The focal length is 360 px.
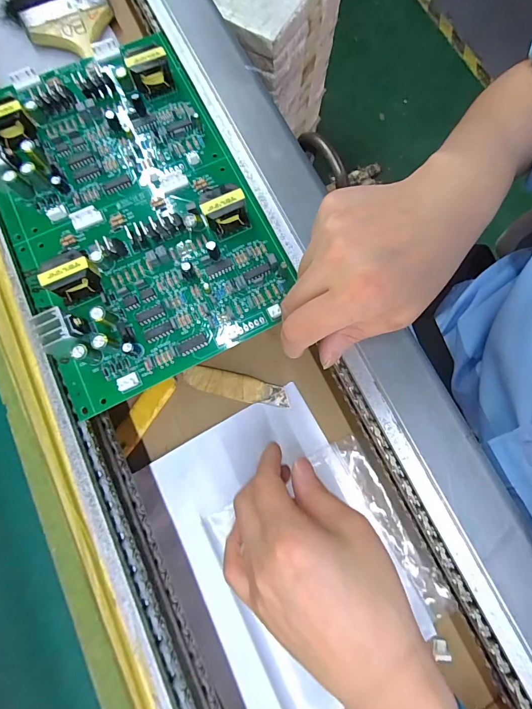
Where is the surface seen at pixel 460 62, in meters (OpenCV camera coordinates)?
(0.705, -1.060, 1.171)

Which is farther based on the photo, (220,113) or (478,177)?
(220,113)

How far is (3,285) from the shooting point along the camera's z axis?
0.236 m

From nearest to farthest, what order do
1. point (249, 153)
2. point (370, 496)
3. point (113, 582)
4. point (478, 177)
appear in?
point (478, 177)
point (113, 582)
point (249, 153)
point (370, 496)

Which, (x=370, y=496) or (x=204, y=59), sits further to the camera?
(x=370, y=496)

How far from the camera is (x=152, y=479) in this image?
1.042ft

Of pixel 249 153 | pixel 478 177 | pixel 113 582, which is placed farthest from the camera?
pixel 249 153

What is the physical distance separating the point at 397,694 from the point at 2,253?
323 millimetres

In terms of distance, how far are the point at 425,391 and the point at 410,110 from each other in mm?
1317

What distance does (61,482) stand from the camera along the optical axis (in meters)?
0.217

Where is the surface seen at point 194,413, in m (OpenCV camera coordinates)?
(-0.062, 0.049, 0.327)

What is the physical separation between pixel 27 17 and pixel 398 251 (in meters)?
0.493

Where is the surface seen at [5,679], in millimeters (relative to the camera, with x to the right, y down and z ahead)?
(-137, 170, 216)

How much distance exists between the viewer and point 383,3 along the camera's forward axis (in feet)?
4.017

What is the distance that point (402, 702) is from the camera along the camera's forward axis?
0.166 metres

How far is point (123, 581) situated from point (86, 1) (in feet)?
1.826

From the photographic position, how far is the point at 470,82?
3.738 feet

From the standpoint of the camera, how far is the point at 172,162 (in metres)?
0.255

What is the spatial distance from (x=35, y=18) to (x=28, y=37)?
0.023m

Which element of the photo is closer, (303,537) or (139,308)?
(303,537)

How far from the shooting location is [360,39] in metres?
1.195

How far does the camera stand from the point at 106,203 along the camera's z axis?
25.2 cm

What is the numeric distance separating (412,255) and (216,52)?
0.231 meters
